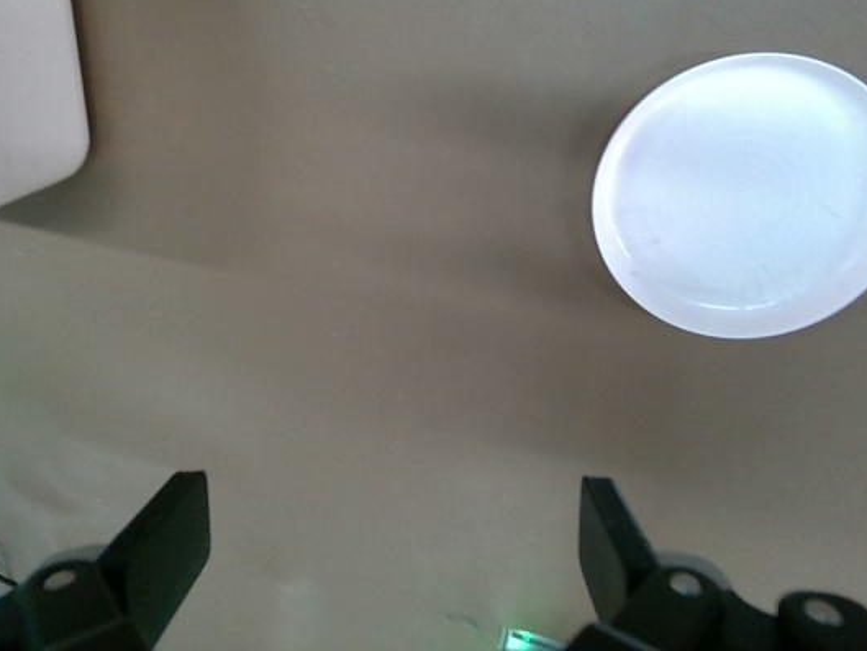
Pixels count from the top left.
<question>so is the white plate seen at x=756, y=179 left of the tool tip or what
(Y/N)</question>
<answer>N</answer>
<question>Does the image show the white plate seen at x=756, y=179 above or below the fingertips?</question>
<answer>above</answer>
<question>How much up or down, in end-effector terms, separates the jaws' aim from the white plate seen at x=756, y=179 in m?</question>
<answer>0.083 m up</answer>
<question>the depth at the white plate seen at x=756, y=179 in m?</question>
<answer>0.402 m</answer>
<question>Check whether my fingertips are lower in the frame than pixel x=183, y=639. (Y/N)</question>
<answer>N</answer>
